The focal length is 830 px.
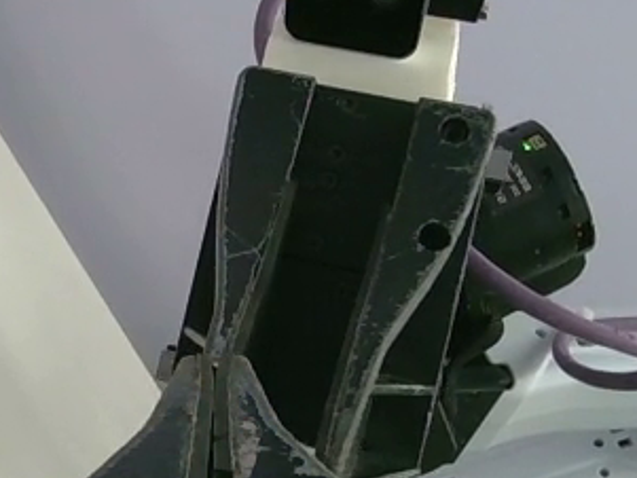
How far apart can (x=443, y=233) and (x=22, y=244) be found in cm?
50.8

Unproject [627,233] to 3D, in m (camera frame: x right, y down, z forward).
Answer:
(0.269, -0.004, 0.757)

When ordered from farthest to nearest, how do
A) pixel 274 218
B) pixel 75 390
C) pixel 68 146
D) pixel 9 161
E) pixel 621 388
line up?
pixel 68 146 > pixel 9 161 > pixel 75 390 > pixel 621 388 > pixel 274 218

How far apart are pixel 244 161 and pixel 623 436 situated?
36.5cm

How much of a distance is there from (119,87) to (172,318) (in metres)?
0.226

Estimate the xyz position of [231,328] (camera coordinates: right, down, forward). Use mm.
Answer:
(-19, 20, 180)

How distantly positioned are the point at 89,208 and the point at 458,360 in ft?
1.707

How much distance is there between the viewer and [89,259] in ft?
2.593

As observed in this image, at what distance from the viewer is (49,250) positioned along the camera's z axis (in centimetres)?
68.3

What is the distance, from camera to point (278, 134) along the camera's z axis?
0.727 feet

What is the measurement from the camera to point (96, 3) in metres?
0.746

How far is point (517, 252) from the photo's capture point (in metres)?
0.307

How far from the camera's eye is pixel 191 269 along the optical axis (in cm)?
79.0

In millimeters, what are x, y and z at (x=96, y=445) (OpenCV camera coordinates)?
(-163, 151, 586)

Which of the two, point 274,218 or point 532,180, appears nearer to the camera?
point 274,218

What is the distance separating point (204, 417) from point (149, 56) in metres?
0.685

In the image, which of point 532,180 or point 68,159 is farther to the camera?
point 68,159

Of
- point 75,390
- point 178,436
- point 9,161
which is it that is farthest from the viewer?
point 9,161

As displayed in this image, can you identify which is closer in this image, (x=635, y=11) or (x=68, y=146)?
(x=635, y=11)

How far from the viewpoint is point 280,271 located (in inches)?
9.05

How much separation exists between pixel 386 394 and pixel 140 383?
0.537 meters

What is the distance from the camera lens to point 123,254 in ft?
2.588

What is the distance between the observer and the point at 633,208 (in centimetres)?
75.4
